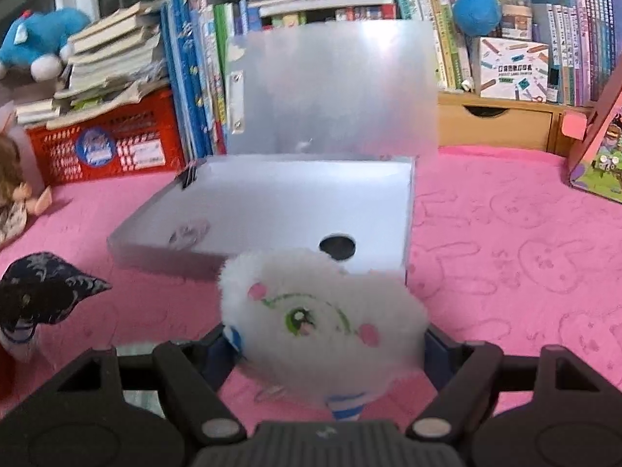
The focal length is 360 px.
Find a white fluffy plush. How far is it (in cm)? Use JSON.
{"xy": [322, 312], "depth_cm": 11.6}
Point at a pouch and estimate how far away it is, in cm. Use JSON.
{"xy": [43, 268], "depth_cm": 18.8}
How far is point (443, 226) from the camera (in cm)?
36.9
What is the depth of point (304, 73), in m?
0.497
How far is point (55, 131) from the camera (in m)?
0.551
